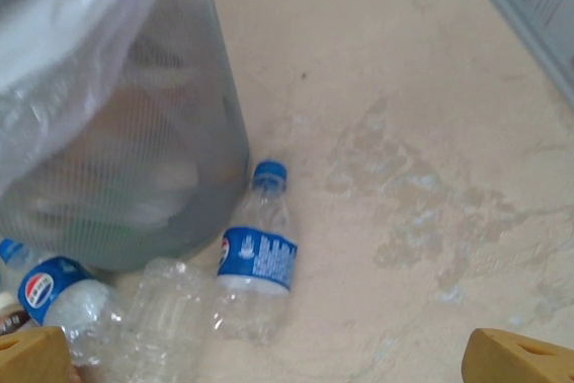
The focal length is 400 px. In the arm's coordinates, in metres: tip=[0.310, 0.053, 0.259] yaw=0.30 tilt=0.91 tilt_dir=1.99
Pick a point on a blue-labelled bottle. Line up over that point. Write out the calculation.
Blue-labelled bottle: pixel (257, 256)
Going straight down, the gripper lands at: (316, 376)
Offset right in the image ≈ -0.040 m
Offset up in the image ≈ 0.085 m
Image right, in the arm's axes = (cos(yaw), sin(yaw)) = (cos(0.30), sin(0.30)) = (0.955, 0.296)
Image up, in the arm's axes = (-sin(yaw), cos(yaw)) = (-0.296, 0.955)
Move = offset right × image right + offset up × image up = -0.040 × (0.955, 0.296) + 0.085 × (-0.296, 0.955) = (-0.063, 0.069) m
Target = tip + move = (0.310, 0.053) + (-0.063, 0.069) = (0.247, 0.122) m
Length of the move = √((-0.063)² + 0.069²) = 0.093 m
Lined up to begin with (within 0.02 m)? 0.093 ≥ 0.02, so no
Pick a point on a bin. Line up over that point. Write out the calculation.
Bin: pixel (93, 115)
Going straight down, the gripper lands at: (316, 376)
Offset right in the image ≈ -0.072 m
Offset up in the image ≈ 0.089 m
Image right, in the arm's axes = (cos(yaw), sin(yaw)) = (cos(0.30), sin(0.30)) = (0.955, 0.296)
Image up, in the arm's axes = (-sin(yaw), cos(yaw)) = (-0.296, 0.955)
Move = offset right × image right + offset up × image up = -0.072 × (0.955, 0.296) + 0.089 × (-0.296, 0.955) = (-0.095, 0.064) m
Target = tip + move = (0.310, 0.053) + (-0.095, 0.064) = (0.215, 0.117) m
Length of the move = √((-0.095)² + 0.064²) = 0.115 m
Lined up to begin with (within 0.02 m)? 0.115 ≥ 0.02, so no
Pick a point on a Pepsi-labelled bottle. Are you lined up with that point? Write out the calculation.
Pepsi-labelled bottle: pixel (58, 292)
Going straight down, the gripper lands at: (316, 376)
Offset right in the image ≈ -0.195 m
Offset up in the image ≈ 0.058 m
Image right, in the arm's axes = (cos(yaw), sin(yaw)) = (cos(0.30), sin(0.30)) = (0.955, 0.296)
Image up, in the arm's axes = (-sin(yaw), cos(yaw)) = (-0.296, 0.955)
Move = offset right × image right + offset up × image up = -0.195 × (0.955, 0.296) + 0.058 × (-0.296, 0.955) = (-0.203, -0.002) m
Target = tip + move = (0.310, 0.053) + (-0.203, -0.002) = (0.107, 0.051) m
Length of the move = √((-0.203)² + (-0.002)²) = 0.203 m
Lined up (within 0.02 m)? 0.203 ≥ 0.02, so no
